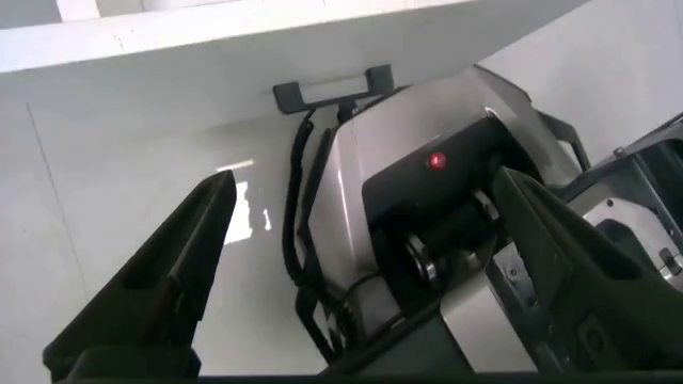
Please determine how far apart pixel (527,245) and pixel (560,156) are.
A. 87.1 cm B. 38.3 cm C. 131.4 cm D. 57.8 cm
D
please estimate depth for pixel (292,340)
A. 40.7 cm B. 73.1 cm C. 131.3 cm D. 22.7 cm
B
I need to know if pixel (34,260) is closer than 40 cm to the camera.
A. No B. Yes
A
